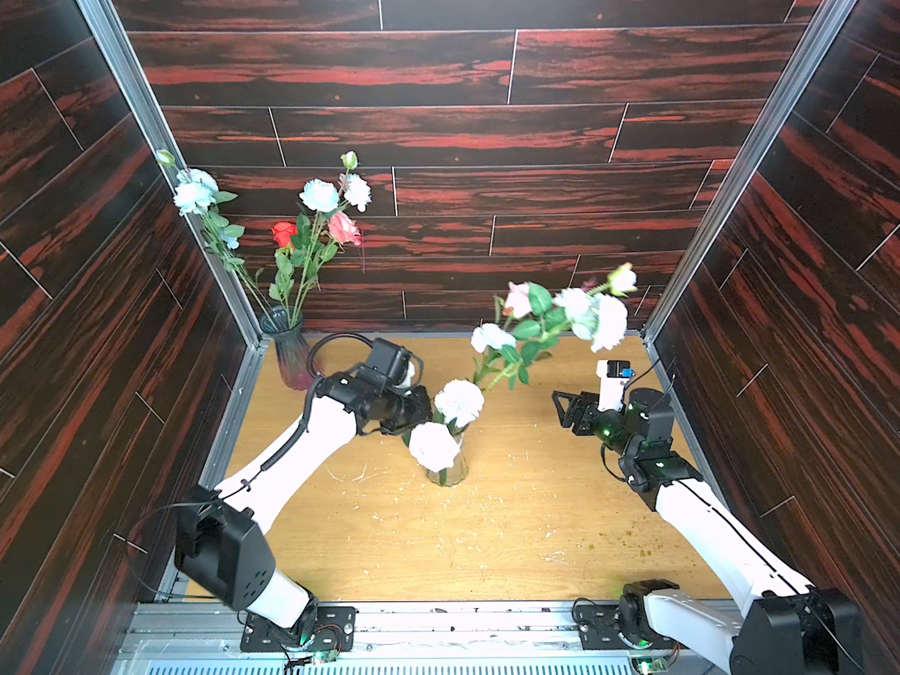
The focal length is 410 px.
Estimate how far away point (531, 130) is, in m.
0.807
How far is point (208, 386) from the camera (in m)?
1.012
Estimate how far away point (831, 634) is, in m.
0.388
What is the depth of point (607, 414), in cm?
71.9
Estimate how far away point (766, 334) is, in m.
0.820
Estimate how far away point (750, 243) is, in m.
0.870
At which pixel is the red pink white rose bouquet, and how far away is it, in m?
(324, 223), 0.859 m
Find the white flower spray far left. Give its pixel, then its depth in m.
(196, 191), 0.807 m
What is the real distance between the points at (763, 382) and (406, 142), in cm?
86.5
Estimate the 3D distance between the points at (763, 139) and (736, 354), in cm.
43.0
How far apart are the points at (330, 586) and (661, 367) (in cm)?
105.7
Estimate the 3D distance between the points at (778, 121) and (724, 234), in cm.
23.0
